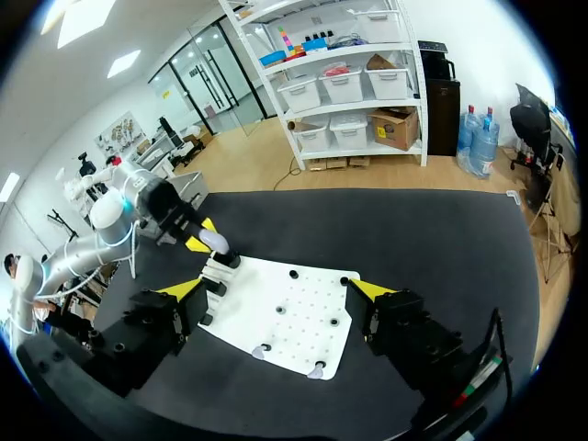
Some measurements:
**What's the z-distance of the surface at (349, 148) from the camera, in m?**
1.507 m

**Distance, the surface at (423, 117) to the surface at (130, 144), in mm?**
5060 mm

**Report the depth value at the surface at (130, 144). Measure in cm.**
318.4 cm

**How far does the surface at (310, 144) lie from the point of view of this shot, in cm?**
163.9 cm

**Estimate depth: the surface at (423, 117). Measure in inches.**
40.2 in

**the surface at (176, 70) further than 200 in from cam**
no

